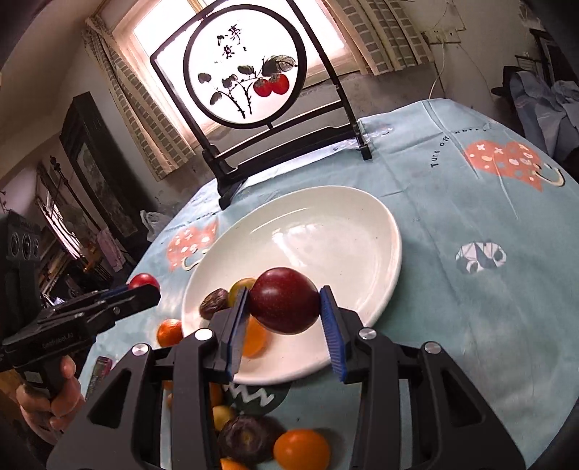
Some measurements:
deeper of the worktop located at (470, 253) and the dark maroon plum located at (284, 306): the worktop
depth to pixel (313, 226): 0.284 metres
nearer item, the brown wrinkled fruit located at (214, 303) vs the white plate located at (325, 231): the brown wrinkled fruit
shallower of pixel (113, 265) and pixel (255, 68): pixel (255, 68)
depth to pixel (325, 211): 0.286 metres
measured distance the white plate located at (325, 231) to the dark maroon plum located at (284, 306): 0.173 metres
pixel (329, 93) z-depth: 0.877 metres
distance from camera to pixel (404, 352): 0.068 metres
